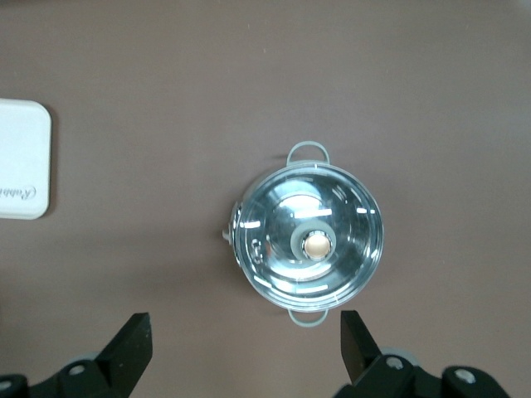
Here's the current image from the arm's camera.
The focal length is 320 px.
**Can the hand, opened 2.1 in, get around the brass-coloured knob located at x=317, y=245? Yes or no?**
Yes.

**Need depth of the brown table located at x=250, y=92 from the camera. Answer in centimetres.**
Roughly 62.0 cm.

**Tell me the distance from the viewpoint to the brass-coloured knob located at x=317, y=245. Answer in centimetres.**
Roughly 46.2 cm.

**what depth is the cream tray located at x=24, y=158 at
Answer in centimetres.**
Roughly 60.1 cm.

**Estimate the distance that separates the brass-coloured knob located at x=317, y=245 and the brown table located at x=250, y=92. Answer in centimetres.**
Roughly 33.3 cm.

